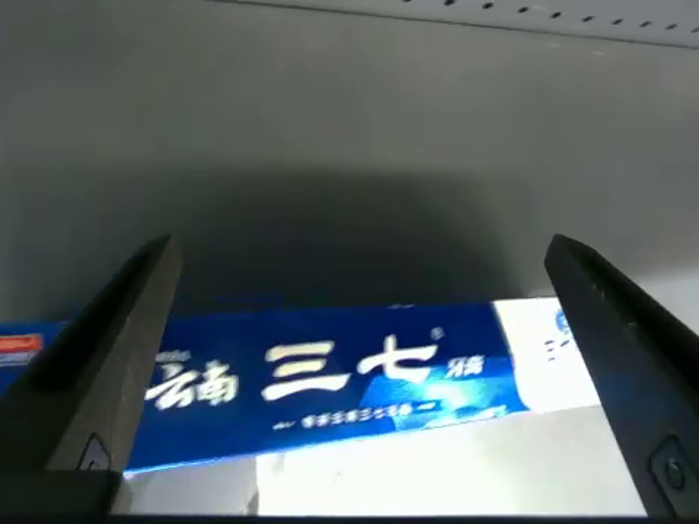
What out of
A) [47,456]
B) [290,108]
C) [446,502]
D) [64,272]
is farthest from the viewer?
[290,108]

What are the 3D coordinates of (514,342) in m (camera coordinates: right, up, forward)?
(0.060, -0.029, 0.175)

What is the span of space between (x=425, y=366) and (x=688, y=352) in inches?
3.21

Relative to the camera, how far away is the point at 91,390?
0.250 ft

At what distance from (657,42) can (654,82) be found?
38mm

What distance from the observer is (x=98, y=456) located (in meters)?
0.079

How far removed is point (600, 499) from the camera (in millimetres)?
236

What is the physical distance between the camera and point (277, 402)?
0.457ft

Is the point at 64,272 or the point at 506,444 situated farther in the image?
the point at 506,444

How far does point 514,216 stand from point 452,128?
2.37 inches

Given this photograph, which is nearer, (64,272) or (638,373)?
(638,373)

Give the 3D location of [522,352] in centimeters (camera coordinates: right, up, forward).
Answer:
(6.2, -3.3, 17.5)

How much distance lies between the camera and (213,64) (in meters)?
0.231

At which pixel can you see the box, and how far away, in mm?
(345,382), 148 mm

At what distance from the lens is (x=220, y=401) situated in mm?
134

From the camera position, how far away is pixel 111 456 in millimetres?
85

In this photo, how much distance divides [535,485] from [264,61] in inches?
9.66

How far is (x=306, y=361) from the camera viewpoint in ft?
0.480
